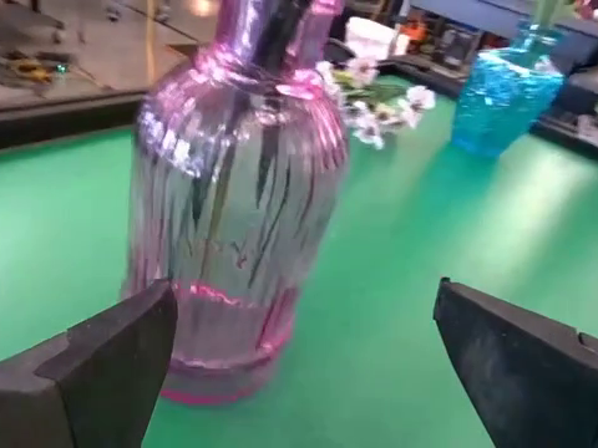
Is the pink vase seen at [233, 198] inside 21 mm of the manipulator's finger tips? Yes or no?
no
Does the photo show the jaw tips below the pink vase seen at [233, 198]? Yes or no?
yes
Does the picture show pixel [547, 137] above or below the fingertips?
above
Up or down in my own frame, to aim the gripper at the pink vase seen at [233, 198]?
up
